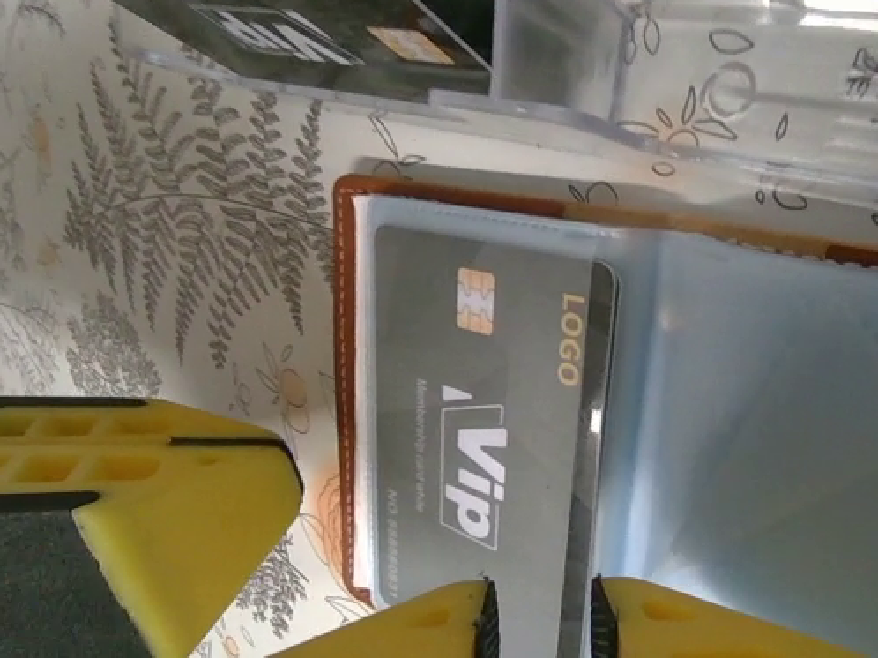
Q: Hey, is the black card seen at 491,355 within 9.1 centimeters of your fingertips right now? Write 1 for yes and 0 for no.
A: 1
